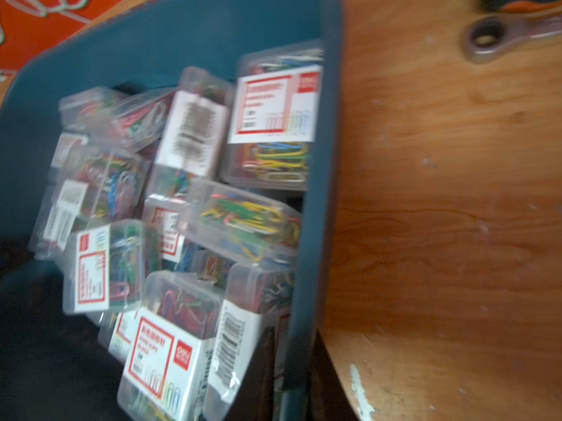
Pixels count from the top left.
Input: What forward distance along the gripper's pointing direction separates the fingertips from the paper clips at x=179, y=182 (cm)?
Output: 8.0 centimeters
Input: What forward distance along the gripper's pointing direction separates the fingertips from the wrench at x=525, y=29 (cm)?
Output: 8.8 centimeters
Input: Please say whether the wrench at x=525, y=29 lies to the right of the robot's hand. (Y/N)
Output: Y
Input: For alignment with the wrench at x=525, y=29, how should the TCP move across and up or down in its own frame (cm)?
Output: 12.3 centimeters right; 11.0 centimeters up
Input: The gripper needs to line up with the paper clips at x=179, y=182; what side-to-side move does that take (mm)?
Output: 74 millimeters left
